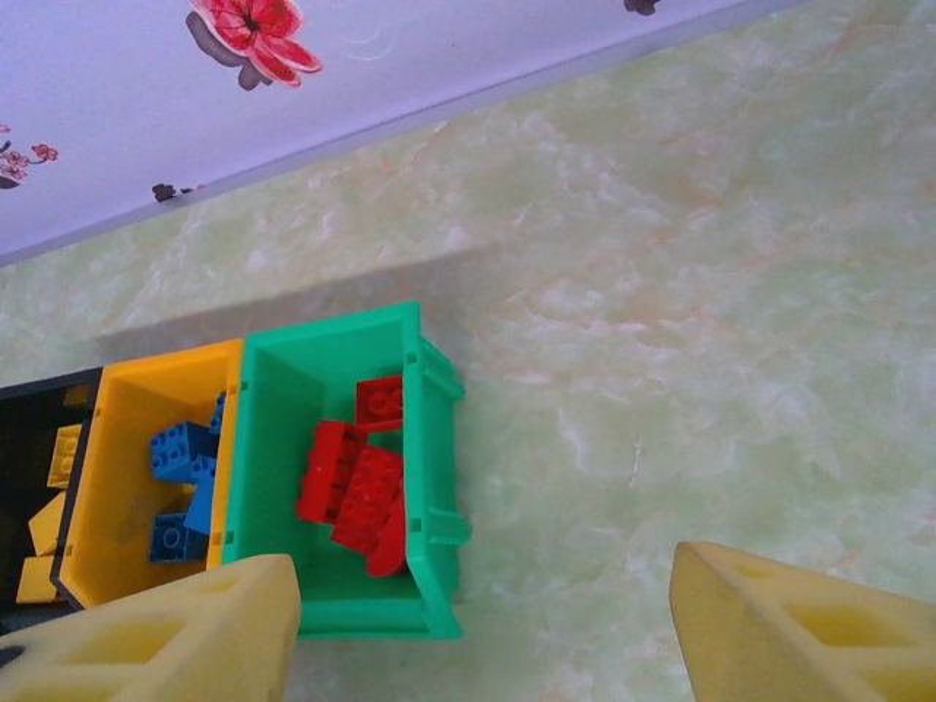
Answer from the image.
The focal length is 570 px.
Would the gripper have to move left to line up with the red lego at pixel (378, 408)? yes
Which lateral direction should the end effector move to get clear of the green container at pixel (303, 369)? right
